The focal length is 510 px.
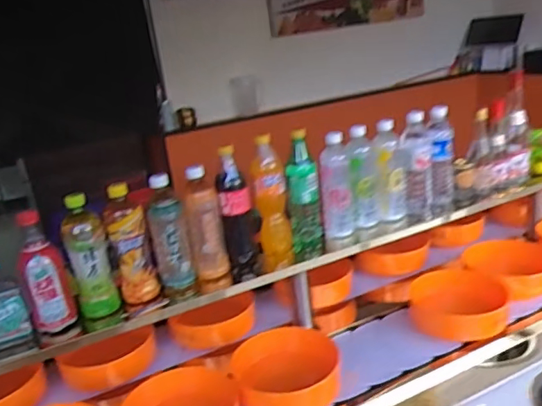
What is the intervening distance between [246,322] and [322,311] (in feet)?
0.63

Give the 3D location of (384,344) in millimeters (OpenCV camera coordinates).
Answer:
(232, 289, 1040)

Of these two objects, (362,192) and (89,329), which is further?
(362,192)

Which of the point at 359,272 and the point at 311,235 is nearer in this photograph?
the point at 311,235

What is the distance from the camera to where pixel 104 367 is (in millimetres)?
1090

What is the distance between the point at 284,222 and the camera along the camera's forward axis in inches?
41.64

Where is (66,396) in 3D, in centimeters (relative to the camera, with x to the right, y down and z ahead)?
(-44.6, 42.4, 111.8)

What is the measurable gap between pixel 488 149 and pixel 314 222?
0.48m

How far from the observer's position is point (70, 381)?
1.12 m

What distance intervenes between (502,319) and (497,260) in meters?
0.22

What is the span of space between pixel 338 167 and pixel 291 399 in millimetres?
458

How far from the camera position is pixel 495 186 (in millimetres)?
1256

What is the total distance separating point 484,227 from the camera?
4.772 ft

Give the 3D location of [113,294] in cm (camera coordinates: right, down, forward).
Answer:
(-29.0, 16.9, 94.1)

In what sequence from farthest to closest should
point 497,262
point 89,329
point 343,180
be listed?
point 497,262, point 343,180, point 89,329

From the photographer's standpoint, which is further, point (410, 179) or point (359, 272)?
point (359, 272)

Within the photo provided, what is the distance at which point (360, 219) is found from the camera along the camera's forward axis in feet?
3.67

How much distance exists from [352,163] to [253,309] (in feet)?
1.31

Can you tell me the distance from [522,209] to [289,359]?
88.6cm

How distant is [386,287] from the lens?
4.453ft

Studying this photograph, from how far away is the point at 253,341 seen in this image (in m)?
0.99

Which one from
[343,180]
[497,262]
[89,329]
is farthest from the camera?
[497,262]

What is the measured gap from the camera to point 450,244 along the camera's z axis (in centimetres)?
145.2
